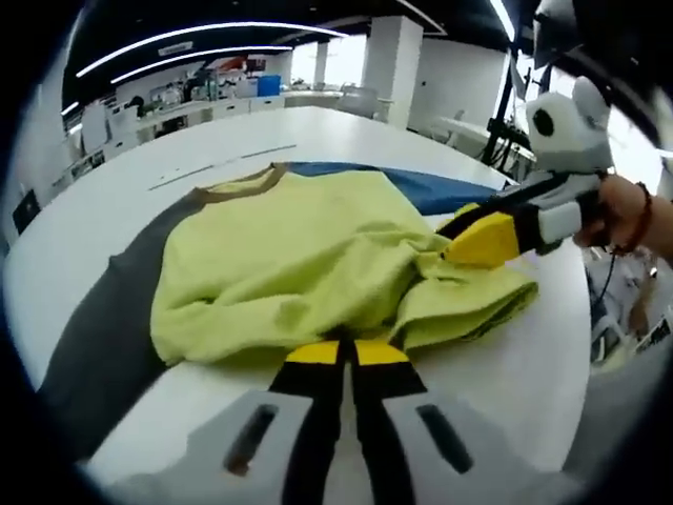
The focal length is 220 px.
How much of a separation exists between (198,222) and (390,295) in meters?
0.19

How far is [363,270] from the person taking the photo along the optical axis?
0.13 meters

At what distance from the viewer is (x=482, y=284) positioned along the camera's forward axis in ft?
0.37

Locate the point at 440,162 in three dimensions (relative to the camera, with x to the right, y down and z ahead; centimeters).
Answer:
(21.0, -18.4, 43.2)

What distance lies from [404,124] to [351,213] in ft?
15.77

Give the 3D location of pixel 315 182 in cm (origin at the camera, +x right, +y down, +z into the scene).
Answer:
(-3.6, -7.9, 26.6)

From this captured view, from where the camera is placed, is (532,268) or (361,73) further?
(361,73)

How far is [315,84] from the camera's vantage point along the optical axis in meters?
4.16

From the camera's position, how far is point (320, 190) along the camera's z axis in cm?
25.2

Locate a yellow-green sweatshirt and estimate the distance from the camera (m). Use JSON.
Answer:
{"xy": [284, 263], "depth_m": 0.138}

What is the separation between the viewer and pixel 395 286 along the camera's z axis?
0.12 metres

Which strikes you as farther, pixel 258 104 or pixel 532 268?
pixel 258 104

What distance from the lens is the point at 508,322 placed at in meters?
0.14

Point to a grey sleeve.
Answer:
(99,326)

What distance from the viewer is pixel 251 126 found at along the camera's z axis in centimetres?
55.2

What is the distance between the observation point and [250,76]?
3.61 metres

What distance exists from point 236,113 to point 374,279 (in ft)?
7.76

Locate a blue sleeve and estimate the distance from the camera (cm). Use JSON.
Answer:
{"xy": [422, 190], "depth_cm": 28.9}

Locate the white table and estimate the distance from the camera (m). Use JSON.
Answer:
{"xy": [505, 358], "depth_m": 0.117}

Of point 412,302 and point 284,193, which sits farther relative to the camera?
point 284,193

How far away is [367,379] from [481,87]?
517.9 centimetres

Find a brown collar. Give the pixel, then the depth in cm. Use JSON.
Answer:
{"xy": [240, 184], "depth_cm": 25.3}
